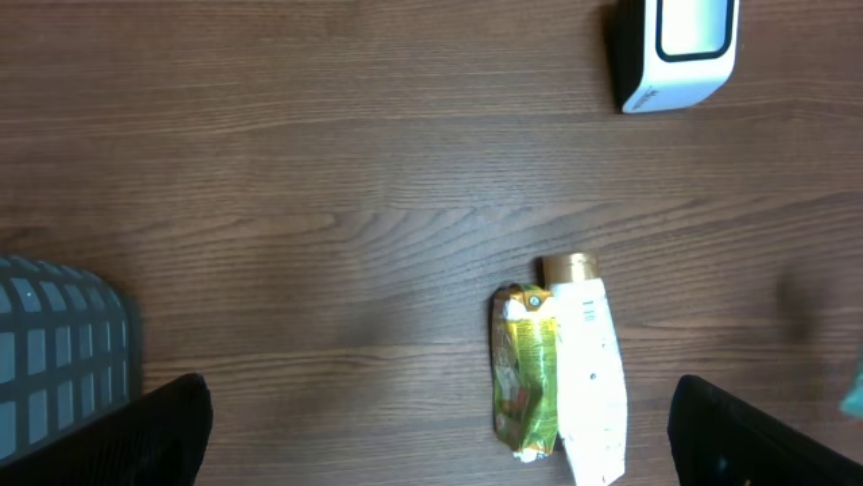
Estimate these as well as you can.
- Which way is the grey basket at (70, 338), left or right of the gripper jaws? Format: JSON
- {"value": "left"}
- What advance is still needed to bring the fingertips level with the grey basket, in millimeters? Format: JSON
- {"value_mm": 154}
